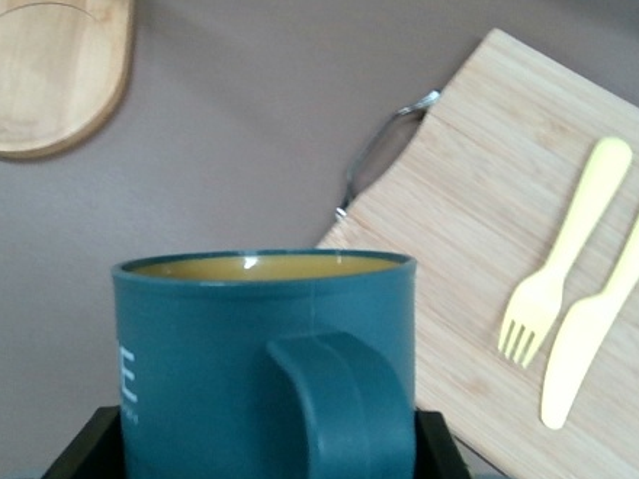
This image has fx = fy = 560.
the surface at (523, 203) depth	13.6 inches
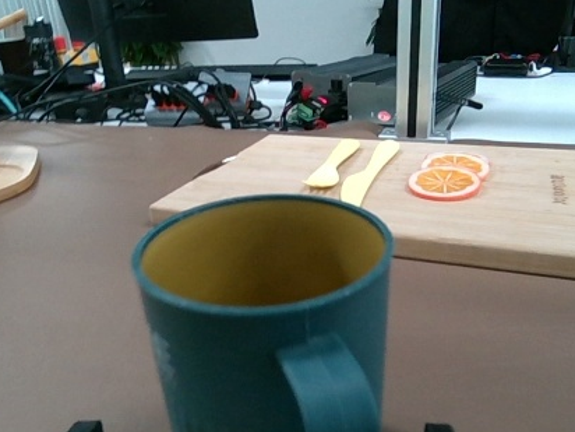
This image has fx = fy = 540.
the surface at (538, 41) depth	54.5 inches
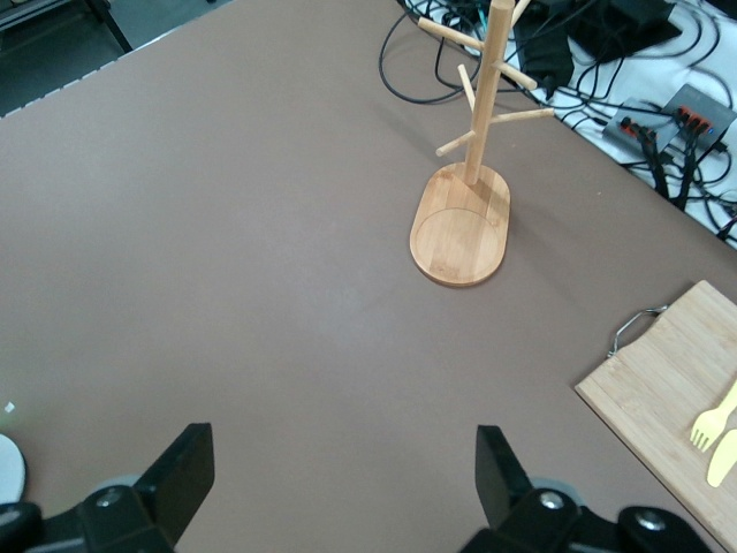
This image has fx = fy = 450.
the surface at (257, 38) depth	35.5 inches
